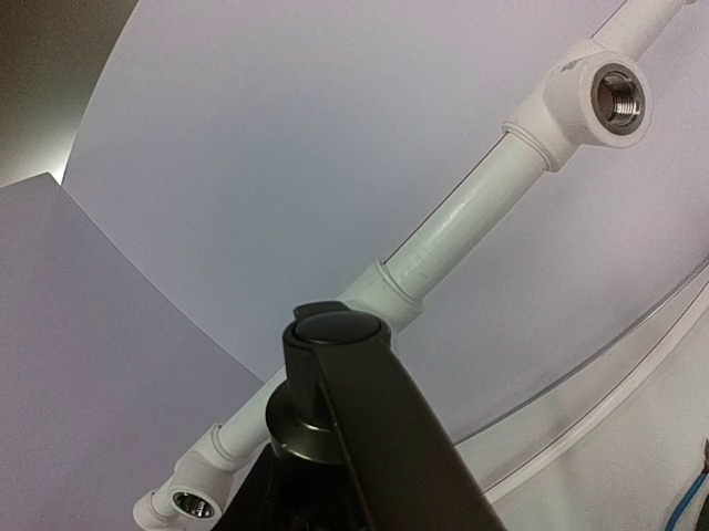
A grasp on the white pipe at (513, 166) requires a jaw opening of about 2.3 centimeters.
